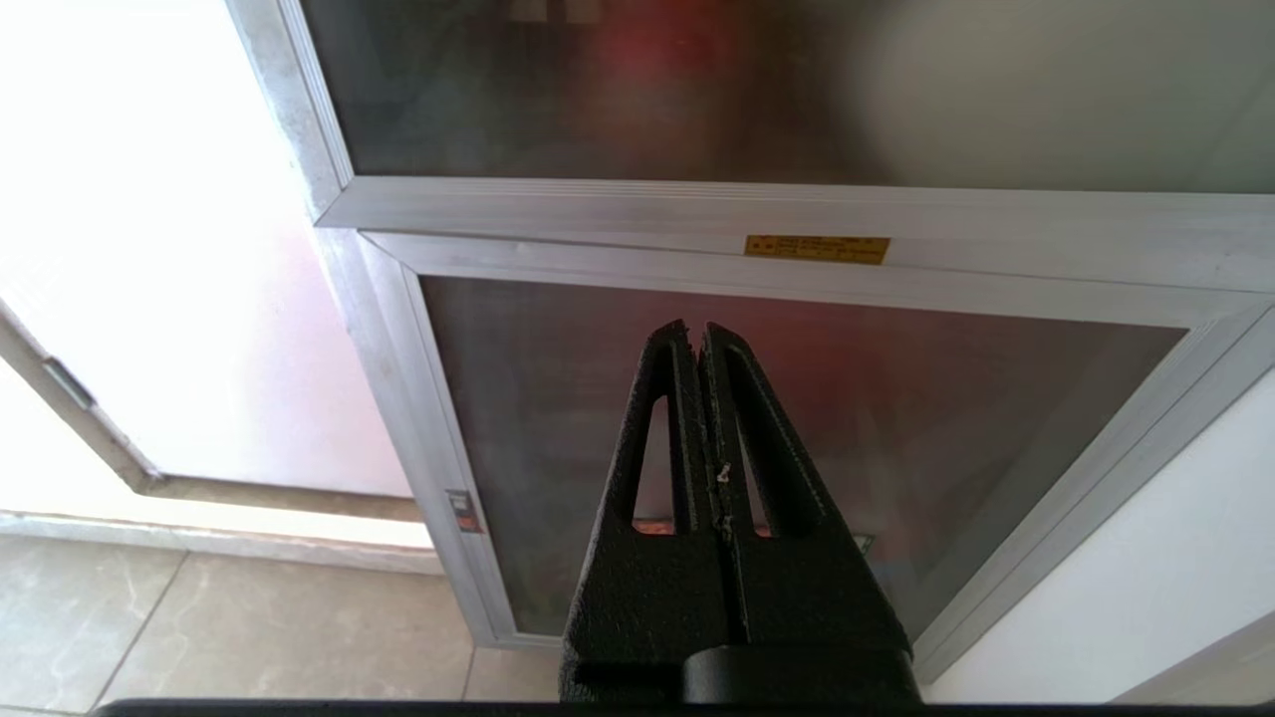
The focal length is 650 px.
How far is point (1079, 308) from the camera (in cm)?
42.8
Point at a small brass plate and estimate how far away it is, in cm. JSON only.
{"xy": [817, 248], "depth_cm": 41.0}
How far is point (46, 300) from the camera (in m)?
0.83
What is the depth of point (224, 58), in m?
0.58
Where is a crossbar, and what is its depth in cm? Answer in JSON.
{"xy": [797, 214], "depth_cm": 39.4}
